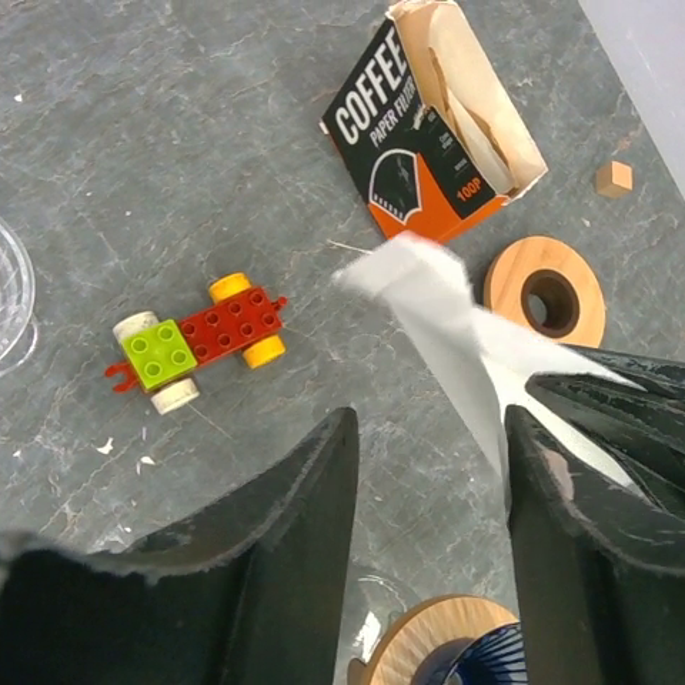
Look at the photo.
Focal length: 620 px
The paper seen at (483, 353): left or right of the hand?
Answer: right
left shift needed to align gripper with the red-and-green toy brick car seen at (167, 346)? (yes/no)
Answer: yes
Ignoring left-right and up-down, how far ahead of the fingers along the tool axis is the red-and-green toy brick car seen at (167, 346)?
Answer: 15 centimetres
